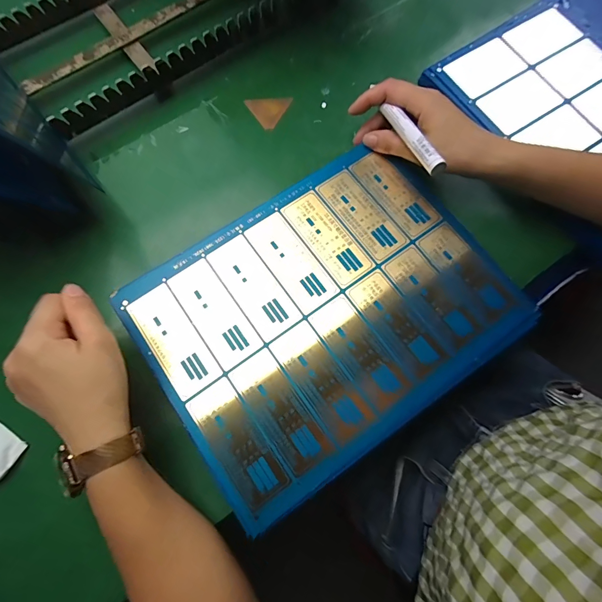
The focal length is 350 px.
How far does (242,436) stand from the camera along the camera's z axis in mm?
280

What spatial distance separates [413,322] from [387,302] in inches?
1.11

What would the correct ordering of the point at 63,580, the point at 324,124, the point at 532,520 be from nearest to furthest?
the point at 532,520 < the point at 63,580 < the point at 324,124

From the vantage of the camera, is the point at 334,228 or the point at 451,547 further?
the point at 334,228

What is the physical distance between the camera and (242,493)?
0.26 m

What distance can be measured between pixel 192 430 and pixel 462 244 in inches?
11.40

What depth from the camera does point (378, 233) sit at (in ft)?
1.07

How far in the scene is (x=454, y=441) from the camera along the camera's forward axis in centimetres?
38.0

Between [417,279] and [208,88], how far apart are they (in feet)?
1.07

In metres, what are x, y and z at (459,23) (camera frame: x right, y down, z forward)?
(0.202, -0.353, 0.442)

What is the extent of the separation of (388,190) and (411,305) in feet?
0.39

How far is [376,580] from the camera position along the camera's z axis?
38.3cm

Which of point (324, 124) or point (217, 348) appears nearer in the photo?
point (217, 348)

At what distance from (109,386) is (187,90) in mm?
352

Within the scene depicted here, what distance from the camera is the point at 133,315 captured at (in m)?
0.31

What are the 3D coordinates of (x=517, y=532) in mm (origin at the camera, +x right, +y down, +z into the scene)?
(125, 134, 201)

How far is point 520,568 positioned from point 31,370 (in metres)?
0.31

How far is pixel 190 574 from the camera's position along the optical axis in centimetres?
24.2

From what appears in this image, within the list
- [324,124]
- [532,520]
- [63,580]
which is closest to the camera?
[532,520]

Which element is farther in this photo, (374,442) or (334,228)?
(334,228)

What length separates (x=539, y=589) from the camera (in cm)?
17.4

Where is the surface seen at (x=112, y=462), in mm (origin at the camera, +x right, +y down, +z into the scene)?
(-126, 108, 232)

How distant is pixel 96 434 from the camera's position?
9.13 inches
